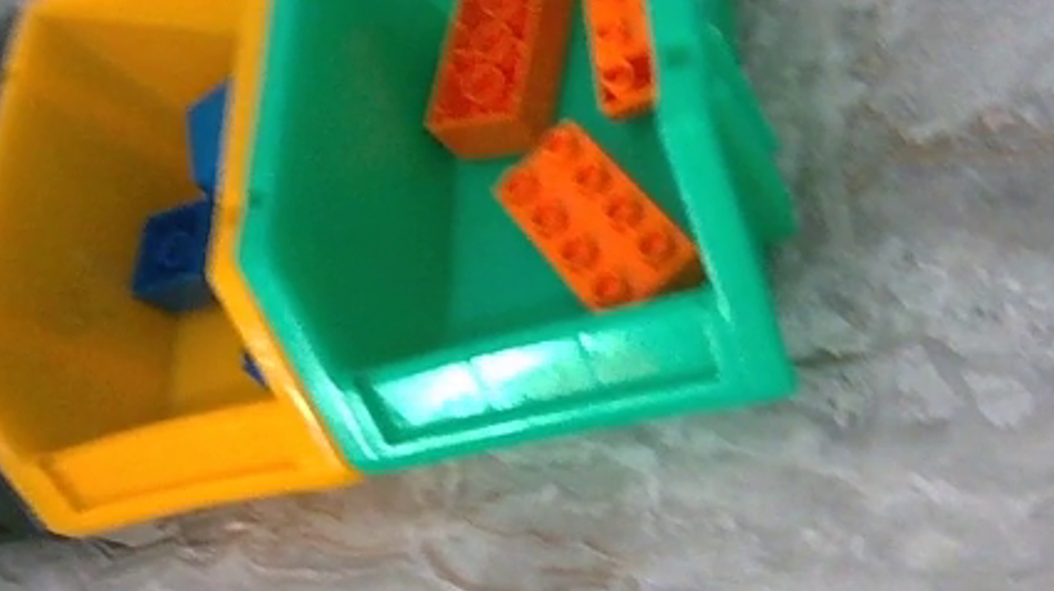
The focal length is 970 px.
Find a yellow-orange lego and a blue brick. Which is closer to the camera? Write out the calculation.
Yellow-orange lego: pixel (597, 228), depth ≈ 26.0 cm
Blue brick: pixel (171, 253), depth ≈ 34.2 cm
Depths: 26.0 < 34.2
Closer: yellow-orange lego
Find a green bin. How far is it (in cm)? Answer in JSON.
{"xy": [369, 285], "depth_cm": 26.3}
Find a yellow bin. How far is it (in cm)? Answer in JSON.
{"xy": [117, 409], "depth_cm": 32.3}
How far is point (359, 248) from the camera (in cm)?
26.2
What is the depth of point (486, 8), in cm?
30.9
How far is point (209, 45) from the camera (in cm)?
34.2
